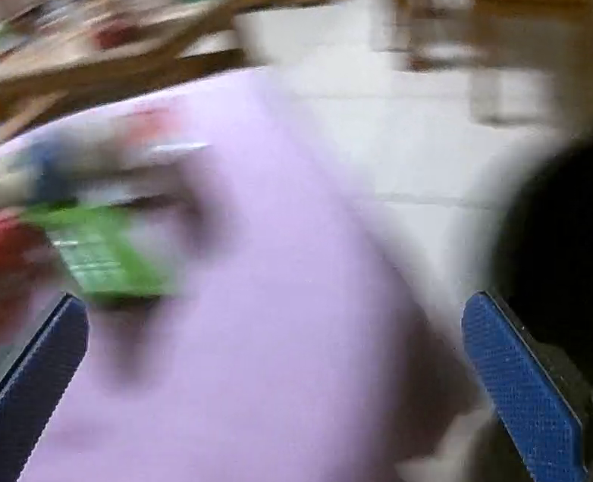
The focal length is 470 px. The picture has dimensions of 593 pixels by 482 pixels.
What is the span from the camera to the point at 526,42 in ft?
6.431

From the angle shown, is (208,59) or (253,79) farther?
(208,59)

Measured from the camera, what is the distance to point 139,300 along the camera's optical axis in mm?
271

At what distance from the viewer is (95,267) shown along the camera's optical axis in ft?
0.846

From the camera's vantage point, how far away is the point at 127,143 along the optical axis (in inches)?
12.51

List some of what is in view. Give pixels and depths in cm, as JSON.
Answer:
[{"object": "pale tile floor", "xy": [381, 120], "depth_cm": 175.5}]

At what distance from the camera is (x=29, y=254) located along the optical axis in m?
0.273

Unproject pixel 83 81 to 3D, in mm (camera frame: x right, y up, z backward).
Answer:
(-911, 661, -1765)

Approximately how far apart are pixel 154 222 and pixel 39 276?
0.093 metres

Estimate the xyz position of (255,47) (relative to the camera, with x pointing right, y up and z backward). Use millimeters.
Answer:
(-239, 1137, -2592)

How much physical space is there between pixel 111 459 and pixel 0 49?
337.4cm

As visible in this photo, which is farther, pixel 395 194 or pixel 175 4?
pixel 175 4

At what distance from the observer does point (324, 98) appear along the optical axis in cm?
195.9

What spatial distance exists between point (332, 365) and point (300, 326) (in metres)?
0.030

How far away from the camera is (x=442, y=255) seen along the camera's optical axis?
1223 mm

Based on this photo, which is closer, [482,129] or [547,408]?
[547,408]

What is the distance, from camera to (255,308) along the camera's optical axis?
0.251 meters

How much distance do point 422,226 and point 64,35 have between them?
7.034 feet
